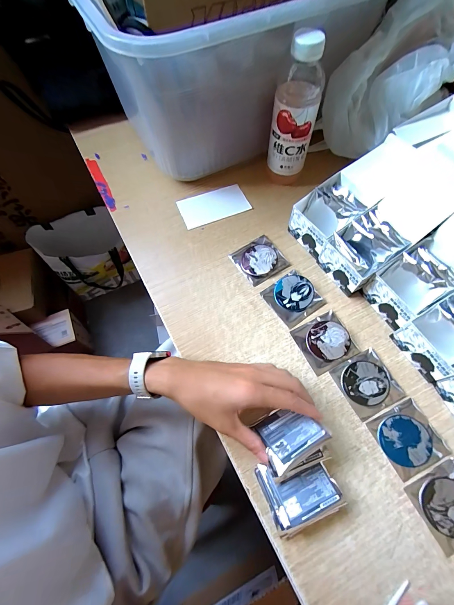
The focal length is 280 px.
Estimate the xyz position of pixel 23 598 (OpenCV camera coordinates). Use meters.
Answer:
(-0.161, 0.235, 0.216)

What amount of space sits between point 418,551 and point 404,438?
11.0 centimetres

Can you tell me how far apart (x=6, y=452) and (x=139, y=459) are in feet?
0.550

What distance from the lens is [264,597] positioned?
0.471 m

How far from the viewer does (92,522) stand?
35.6 centimetres

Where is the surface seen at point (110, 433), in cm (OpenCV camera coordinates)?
(-18.6, 21.0, 44.3)

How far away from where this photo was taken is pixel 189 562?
34.31 inches

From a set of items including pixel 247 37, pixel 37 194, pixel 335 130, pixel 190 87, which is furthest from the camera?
pixel 37 194

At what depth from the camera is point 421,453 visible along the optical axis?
1.024ft

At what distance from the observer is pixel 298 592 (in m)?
0.271

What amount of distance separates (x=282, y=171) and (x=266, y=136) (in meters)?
0.070

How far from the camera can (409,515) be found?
295 millimetres

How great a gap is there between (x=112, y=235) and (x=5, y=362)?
0.847 m

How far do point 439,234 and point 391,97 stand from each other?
0.218 meters

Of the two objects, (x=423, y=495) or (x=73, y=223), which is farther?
(x=73, y=223)

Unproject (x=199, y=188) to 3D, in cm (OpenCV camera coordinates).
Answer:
(-5.0, -20.9, 52.7)

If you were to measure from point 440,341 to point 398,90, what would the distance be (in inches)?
13.91

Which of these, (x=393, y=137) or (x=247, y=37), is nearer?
(x=247, y=37)

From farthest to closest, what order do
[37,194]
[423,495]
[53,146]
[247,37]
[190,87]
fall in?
1. [37,194]
2. [53,146]
3. [190,87]
4. [247,37]
5. [423,495]

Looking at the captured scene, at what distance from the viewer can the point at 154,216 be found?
0.513m

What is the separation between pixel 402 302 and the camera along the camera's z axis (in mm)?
352

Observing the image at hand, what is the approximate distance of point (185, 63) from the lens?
0.348 meters

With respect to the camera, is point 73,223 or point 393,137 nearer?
point 393,137
